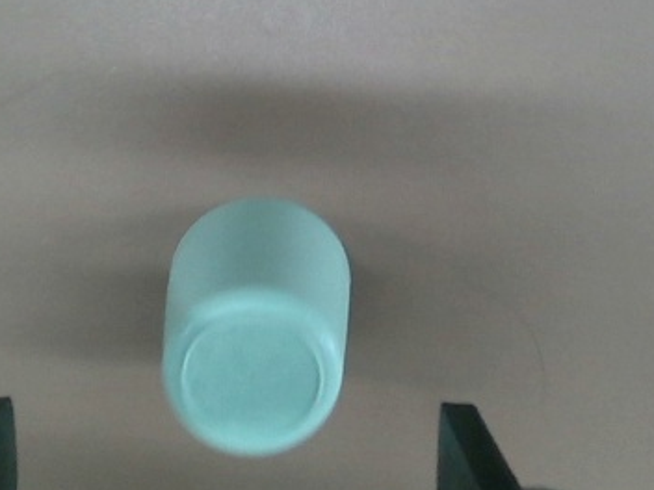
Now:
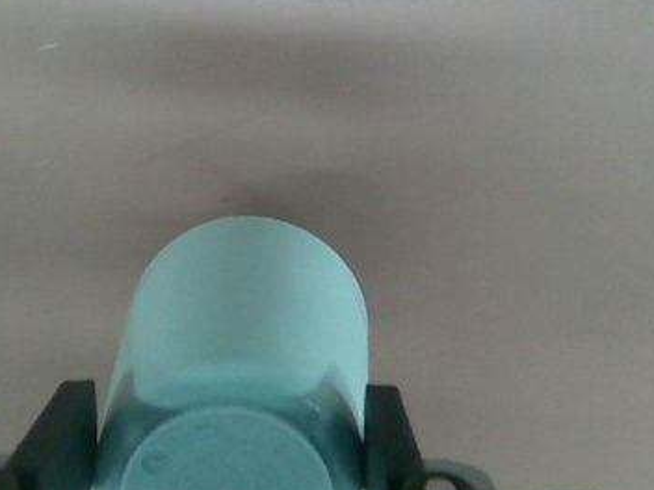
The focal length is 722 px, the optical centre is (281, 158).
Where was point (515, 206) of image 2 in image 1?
[322, 219]
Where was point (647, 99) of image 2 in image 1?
[475, 88]
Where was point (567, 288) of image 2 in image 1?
[394, 321]
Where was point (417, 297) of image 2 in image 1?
hidden
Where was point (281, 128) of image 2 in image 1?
[32, 121]
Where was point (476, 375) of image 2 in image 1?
hidden
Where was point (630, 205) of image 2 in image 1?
[464, 218]
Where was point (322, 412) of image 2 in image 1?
moved
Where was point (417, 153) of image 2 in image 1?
[197, 152]
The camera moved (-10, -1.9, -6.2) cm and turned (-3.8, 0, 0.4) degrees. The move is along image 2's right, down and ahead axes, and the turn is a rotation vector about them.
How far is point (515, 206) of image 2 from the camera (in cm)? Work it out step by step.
Same point in image 1: (322, 219)
Lens distortion: small
With the camera's turn undone = (322, 219) rotated by (3.8, 0, -0.4) degrees = (322, 171)
Shift in x = 322 - 515 = -193 px
Pixels from centre = 322 - 281 = 41 px
Depth = (focal length * move right - pixels from centre * move ahead) / shift = (722 * (-10) - 41 * (-6.2)) / (-193) = (-7220 - (-254.2)) / (-193) = -6965.8 / (-193) = 36.1 cm
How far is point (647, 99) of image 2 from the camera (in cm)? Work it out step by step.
Same point in image 1: (475, 88)
Lens distortion: small
With the camera's turn undone = (475, 88) rotated by (3.8, 0, -0.4) degrees = (476, 38)
Shift in x = 476 - 647 = -171 px
Pixels from centre = 476 - 281 = 195 px
Depth = (focal length * move right - pixels from centre * move ahead) / shift = (722 * (-10) - 195 * (-6.2)) / (-171) = (-7220 - (-1209)) / (-171) = -6011 / (-171) = 35.2 cm
